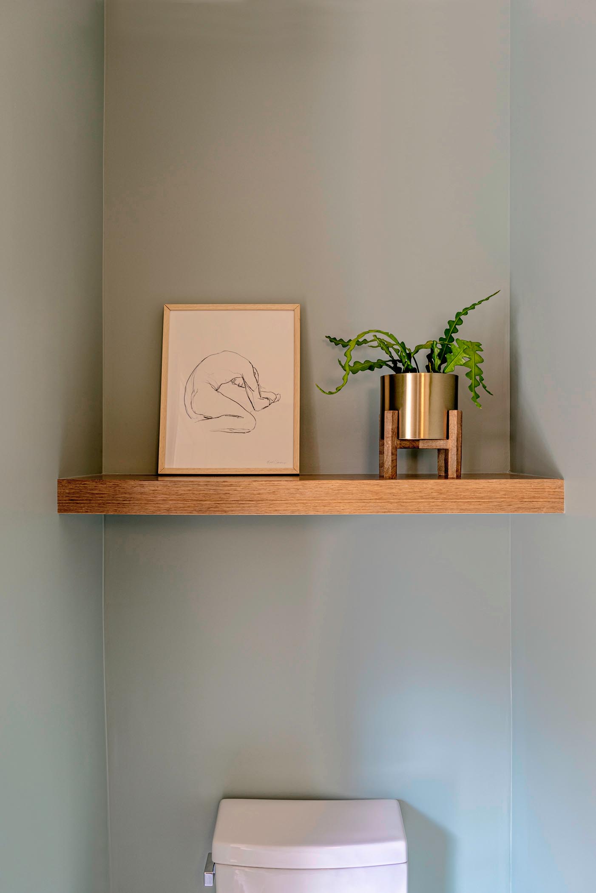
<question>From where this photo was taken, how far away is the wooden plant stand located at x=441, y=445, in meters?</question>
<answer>1.790 meters</answer>
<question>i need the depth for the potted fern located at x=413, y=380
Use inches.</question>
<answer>70.3 inches</answer>
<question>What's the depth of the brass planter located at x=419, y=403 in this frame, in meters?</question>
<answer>1.785 meters</answer>
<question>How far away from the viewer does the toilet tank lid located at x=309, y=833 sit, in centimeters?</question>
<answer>183.4 centimeters</answer>
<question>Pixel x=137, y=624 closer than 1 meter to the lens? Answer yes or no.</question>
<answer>No</answer>
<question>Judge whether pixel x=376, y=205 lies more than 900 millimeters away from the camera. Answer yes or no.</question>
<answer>Yes</answer>
